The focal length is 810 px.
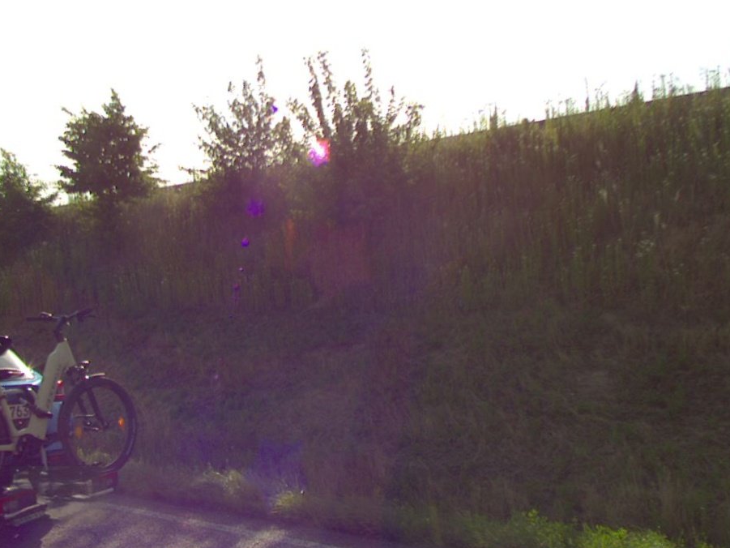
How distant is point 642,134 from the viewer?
13310 mm

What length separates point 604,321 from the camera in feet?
32.6

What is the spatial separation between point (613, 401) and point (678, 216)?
3.35 m

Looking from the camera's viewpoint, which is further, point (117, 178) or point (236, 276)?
point (117, 178)

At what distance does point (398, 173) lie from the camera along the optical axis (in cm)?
1397

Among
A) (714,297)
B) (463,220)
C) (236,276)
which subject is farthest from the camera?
(236,276)

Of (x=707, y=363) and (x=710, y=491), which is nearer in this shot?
(x=710, y=491)

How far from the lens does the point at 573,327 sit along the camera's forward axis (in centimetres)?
1001

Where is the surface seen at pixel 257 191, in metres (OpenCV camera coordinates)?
(-2.18, -1.61, 16.18)

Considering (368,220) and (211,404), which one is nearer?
(211,404)

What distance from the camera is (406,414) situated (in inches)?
374

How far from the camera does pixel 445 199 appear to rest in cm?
1387

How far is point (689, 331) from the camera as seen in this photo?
936 centimetres

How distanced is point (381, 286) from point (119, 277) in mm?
6780

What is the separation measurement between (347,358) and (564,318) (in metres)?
2.74

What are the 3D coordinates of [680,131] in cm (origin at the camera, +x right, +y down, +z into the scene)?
(447, -198, 1297)

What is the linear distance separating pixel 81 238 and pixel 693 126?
43.1ft

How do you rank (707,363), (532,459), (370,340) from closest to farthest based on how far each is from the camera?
(532,459)
(707,363)
(370,340)

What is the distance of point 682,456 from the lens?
25.4ft

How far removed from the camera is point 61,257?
1859 centimetres

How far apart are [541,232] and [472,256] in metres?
0.97

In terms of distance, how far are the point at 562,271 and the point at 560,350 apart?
5.43 feet

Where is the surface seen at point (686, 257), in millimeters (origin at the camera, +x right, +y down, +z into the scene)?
(3588, -162, 10106)
